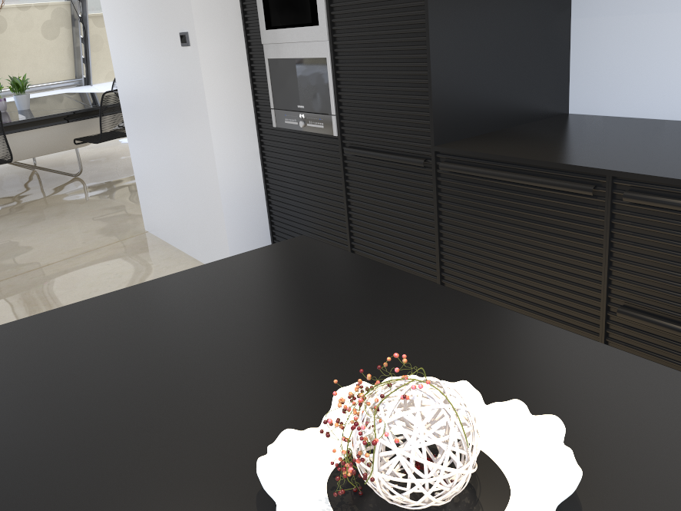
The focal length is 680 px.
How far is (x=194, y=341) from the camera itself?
3.89 ft

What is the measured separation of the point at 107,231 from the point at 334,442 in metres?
4.63

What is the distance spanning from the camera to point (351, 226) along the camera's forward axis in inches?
128

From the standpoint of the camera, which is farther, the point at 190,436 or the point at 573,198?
the point at 573,198

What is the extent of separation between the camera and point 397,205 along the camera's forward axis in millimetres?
2929

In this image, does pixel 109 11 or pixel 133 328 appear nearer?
pixel 133 328

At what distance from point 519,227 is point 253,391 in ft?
5.31

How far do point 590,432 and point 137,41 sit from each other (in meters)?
3.97

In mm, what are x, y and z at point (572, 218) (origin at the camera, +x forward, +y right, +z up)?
(2220, 750, 119)

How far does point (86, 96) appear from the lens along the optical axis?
789 cm

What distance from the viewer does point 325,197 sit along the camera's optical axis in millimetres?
3389

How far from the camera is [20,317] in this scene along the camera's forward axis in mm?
3643

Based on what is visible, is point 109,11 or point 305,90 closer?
point 305,90

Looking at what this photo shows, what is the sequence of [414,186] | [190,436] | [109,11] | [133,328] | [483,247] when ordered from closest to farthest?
[190,436] < [133,328] < [483,247] < [414,186] < [109,11]

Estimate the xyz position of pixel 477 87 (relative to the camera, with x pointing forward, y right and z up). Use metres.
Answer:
(2.70, 0.54, 0.66)

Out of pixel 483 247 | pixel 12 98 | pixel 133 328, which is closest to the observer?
pixel 133 328

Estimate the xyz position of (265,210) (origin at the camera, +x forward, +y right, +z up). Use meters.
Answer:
(3.91, -0.43, 0.26)

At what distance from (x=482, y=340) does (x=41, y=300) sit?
3.38 m

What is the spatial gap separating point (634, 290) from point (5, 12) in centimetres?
945

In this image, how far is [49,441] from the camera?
93 centimetres

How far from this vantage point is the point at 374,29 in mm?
2761

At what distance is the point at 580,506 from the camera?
721 mm

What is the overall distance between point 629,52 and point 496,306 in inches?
79.0
